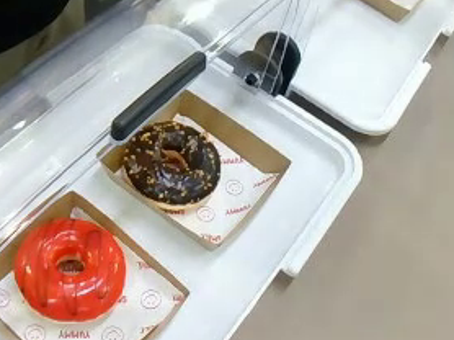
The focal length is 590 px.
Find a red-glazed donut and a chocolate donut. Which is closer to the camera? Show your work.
Red-glazed donut: at (69, 265), depth ≈ 49.8 cm
Chocolate donut: at (172, 161), depth ≈ 59.1 cm
Comparison: 49.8 < 59.1
Answer: red-glazed donut
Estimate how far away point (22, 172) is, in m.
0.546
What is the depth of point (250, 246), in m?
0.595
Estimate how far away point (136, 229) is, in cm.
55.1
